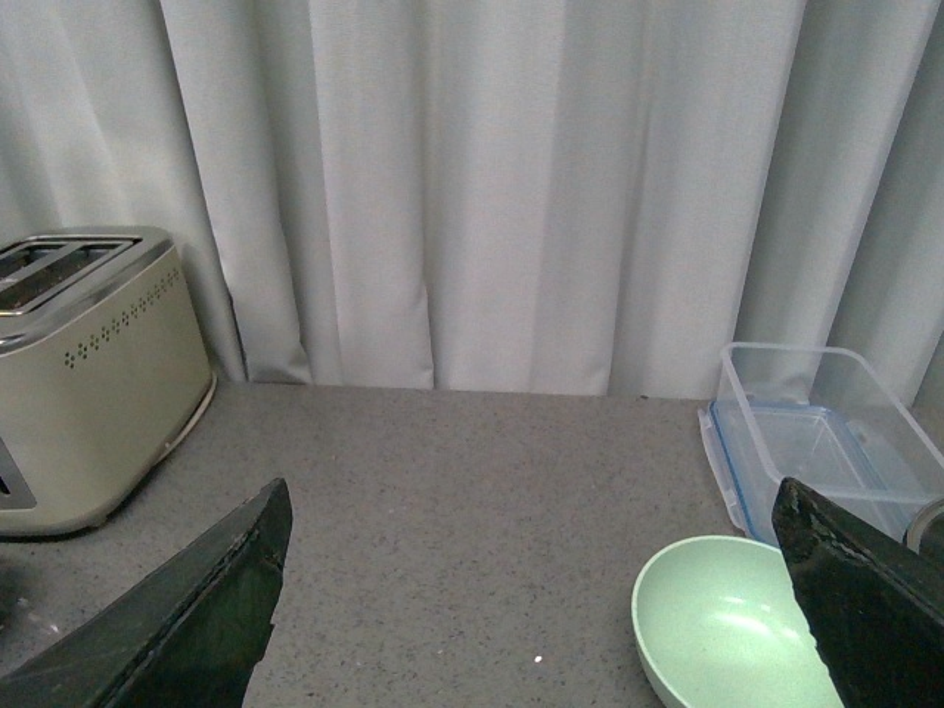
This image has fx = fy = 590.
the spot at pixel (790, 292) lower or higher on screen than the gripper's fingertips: Higher.
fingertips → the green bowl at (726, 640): 36.3cm.
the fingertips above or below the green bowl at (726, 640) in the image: Above.
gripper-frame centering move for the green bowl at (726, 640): Right: 15.9cm and down: 28.2cm.
